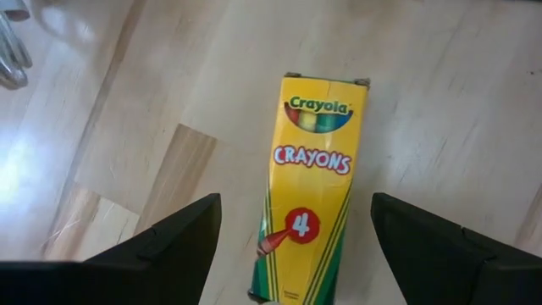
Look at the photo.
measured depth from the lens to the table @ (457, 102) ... 4.8 in.
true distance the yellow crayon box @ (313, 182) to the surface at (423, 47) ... 3.2 in.
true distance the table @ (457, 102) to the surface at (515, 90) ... 0.9 in.
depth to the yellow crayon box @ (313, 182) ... 4.4 in.
